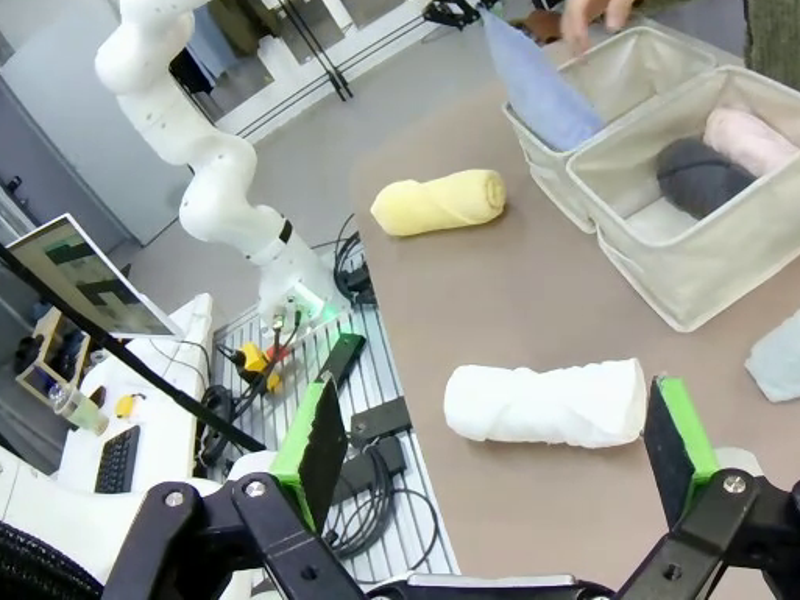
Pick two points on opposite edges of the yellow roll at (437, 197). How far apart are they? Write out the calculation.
True size: about 7.8 cm
Opposite edges: (435, 180), (442, 228)
Apparent size = sqrt((442 - 435)^2 + (228 - 180)^2) = 49 px
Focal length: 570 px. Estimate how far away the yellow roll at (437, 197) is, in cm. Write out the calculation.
Distance = focal length * true size / apparent size = 570 * 7.8 / 49 = 90.7 cm
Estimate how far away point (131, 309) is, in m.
1.030
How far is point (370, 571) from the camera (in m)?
0.719
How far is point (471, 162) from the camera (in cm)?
105.9
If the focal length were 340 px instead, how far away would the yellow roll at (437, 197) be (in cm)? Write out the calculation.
Distance = focal length * true size / apparent size = 340 * 7.8 / 49 = 54.1 cm
